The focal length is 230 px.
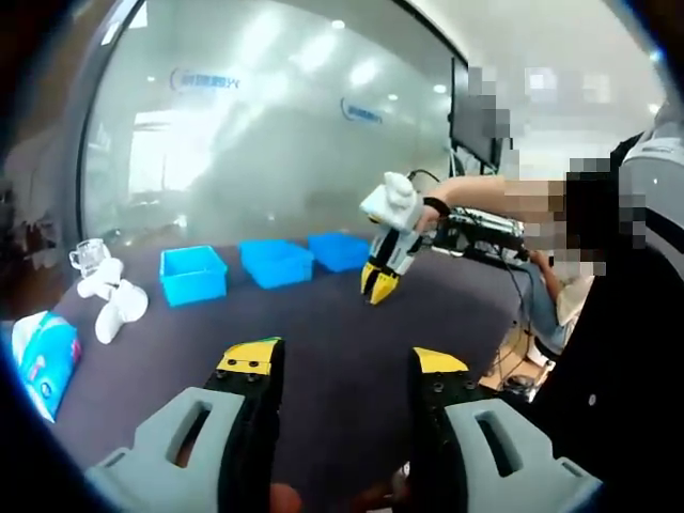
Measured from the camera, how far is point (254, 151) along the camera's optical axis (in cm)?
62.7

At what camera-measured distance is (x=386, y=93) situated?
0.85 meters

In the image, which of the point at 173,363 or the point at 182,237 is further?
the point at 182,237

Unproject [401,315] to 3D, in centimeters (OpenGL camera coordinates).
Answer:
(8.8, -10.7, -35.7)

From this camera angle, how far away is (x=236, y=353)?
8.8cm

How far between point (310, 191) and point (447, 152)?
0.98 m

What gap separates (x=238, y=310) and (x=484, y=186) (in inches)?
17.68

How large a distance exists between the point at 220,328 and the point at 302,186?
1.962ft

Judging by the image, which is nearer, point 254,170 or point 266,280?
point 266,280

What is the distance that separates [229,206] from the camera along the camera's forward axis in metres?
0.63

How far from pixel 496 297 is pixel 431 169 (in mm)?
960

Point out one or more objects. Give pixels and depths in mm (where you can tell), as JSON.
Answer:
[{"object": "glass", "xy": [86, 257]}, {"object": "blue tissue pack", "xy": [43, 363]}, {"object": "bins", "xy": [276, 262], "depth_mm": 403}]

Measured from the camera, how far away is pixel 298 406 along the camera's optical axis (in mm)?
173

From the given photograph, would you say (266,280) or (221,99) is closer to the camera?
(266,280)

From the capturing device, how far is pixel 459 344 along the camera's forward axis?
274mm

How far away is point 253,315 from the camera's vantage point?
323 mm

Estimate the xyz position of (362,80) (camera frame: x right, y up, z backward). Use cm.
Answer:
(6.2, 72.5, -76.5)

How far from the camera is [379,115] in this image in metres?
0.87
